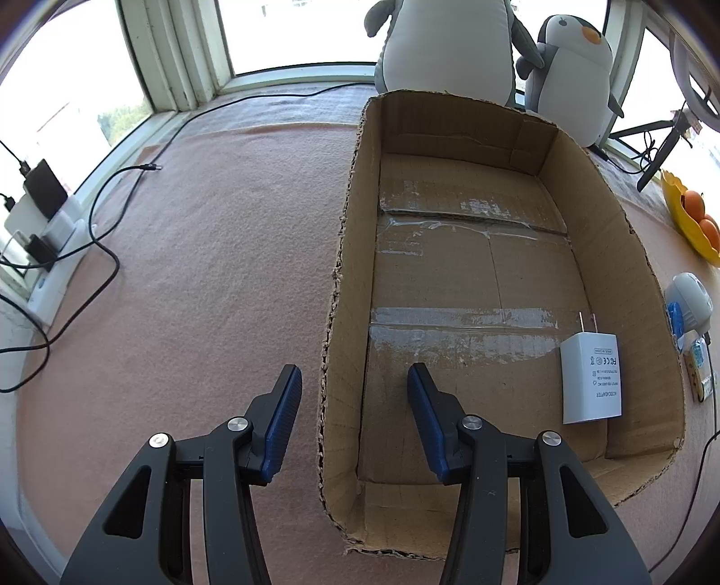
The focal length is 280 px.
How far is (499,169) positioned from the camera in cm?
20.7

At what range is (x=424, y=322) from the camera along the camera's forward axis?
5.61 inches

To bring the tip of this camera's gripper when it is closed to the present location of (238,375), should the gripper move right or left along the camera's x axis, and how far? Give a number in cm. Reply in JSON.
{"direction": "left", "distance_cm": 6.2}

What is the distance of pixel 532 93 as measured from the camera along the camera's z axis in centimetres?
23.6

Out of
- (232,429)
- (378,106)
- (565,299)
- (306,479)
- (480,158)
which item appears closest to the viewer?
(232,429)

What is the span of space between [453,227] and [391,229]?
4.2 centimetres

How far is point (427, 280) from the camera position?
0.15m

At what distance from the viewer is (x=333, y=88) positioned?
0.33 m

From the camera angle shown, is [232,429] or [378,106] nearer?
[232,429]

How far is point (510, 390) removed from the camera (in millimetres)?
122

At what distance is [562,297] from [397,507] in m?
0.16

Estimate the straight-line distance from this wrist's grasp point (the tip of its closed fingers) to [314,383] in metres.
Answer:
0.02

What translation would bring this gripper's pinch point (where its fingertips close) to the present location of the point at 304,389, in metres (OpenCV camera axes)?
(-0.025, 0.010, 0.002)

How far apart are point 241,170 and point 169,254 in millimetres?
102

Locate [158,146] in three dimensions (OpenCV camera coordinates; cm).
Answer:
(-28.2, -22.1, 27.8)

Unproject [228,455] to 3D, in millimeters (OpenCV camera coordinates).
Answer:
(-35, 43, 62)

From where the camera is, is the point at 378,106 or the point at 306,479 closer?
the point at 306,479

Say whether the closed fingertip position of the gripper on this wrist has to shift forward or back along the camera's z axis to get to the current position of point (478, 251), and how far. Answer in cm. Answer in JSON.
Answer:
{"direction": "forward", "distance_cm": 3.4}

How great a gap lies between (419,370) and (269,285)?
0.10m

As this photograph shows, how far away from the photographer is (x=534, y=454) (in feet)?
0.20

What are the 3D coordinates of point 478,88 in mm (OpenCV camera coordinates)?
(139, -240, 223)

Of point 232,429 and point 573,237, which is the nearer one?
point 232,429

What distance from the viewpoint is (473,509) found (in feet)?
0.15

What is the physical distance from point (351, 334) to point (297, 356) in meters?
0.05

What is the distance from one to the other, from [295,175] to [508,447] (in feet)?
0.76

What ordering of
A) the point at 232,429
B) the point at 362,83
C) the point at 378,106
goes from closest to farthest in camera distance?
the point at 232,429
the point at 378,106
the point at 362,83

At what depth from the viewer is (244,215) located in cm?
19.3
